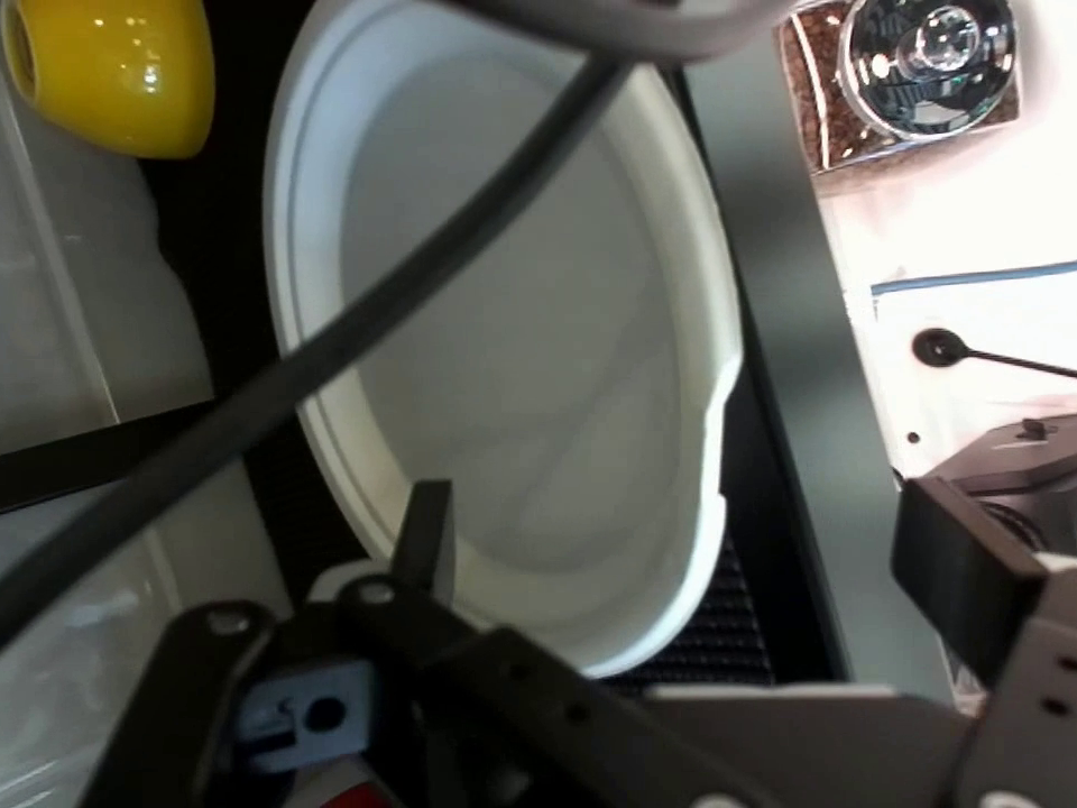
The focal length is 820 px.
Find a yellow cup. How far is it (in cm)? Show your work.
Position in the image: (108, 57)
Edge pixels: (11, 79), (213, 79)
Apparent span = 213 - 11 = 202 px
Actual span: about 8.7 cm
Distance = focal length * actual span / apparent span = 820 * 8.7 / 202 = 35.3 cm
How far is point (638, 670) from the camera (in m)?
0.25
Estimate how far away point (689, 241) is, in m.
0.17
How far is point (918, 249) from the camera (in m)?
0.81
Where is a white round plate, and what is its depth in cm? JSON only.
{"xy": [542, 394], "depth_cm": 25.0}
